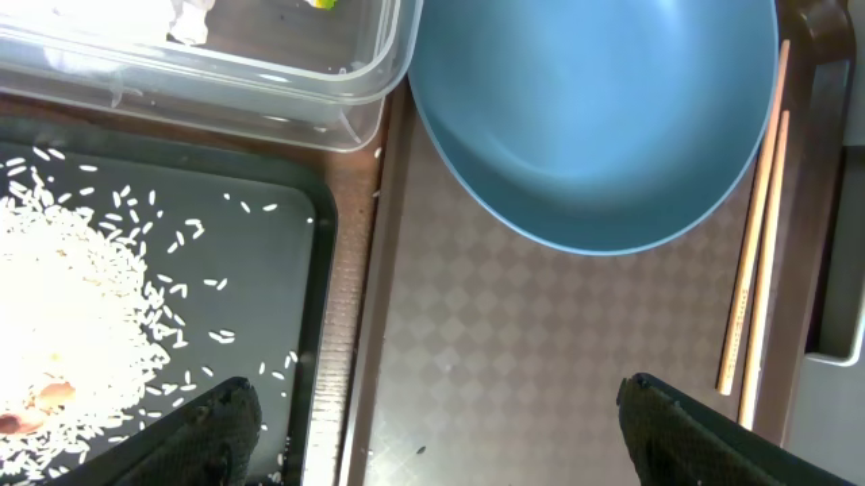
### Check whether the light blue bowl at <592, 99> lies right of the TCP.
yes

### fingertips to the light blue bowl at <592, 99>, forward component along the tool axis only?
Approx. 8.0in.

